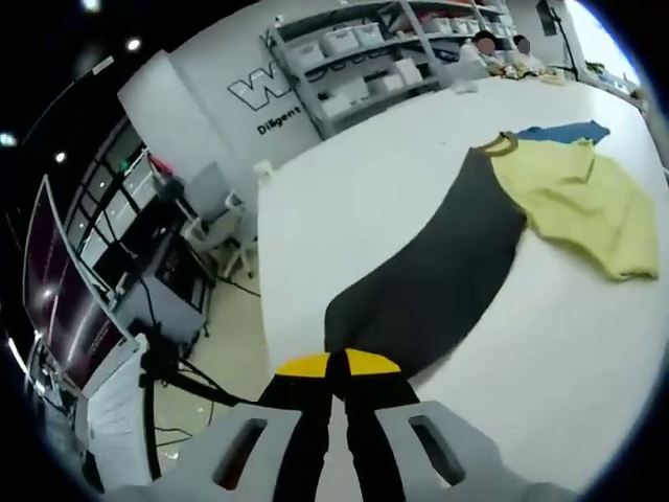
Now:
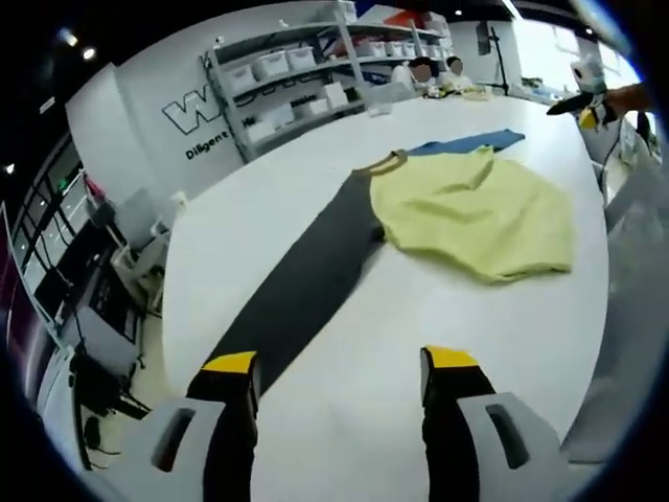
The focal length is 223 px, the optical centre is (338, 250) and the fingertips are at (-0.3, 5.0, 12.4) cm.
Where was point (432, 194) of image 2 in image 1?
[555, 183]
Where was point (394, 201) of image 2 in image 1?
[524, 186]
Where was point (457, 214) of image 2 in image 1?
[579, 207]
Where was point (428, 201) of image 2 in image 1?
[554, 190]
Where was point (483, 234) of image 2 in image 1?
[603, 231]
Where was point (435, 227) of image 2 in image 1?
[565, 218]
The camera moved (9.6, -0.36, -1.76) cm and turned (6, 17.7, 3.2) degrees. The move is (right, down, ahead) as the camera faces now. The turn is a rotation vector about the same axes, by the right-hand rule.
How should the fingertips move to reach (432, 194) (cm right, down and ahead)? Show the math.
Same point in image 1: (555, 183)
Lens distortion: too large to triangulate
Estimated depth ≈ 30.8 cm
Right of the camera ≈ 14.1 cm
Down from the camera ≈ -8.5 cm
From the fingertips = (right, down, depth) − fingertips = (14.1, -8.5, 30.8) − (-0.3, 5.0, 12.4) = (14.4, -13.5, 18.4) cm
Is that point where the fingertips would close? no
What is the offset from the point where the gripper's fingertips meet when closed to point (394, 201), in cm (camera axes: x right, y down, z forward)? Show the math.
Same point in image 1: (524, 186)
Lens distortion: too large to triangulate
Estimated depth ≈ 32.2 cm
Right of the camera ≈ 8.4 cm
Down from the camera ≈ -7.4 cm
From the fingertips = (right, down, depth) − fingertips = (8.4, -7.4, 32.2) − (-0.3, 5.0, 12.4) = (8.7, -12.4, 19.8) cm
Is that point where the fingertips would close? no
